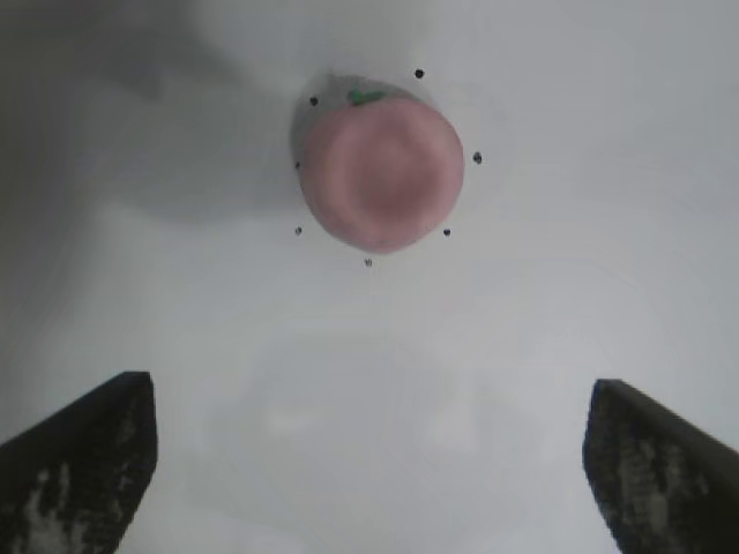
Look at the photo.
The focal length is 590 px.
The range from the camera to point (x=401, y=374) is 24.8 cm.
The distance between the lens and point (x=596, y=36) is 22.5 cm.
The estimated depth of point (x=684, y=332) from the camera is 23.7 cm.
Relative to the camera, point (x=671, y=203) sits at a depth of 23.1 cm.
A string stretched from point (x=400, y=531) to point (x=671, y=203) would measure 17.6 cm.
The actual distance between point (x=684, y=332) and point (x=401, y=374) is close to 11.4 cm.
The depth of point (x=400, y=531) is 25.8 cm.
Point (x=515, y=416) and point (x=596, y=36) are 15.3 cm apart.
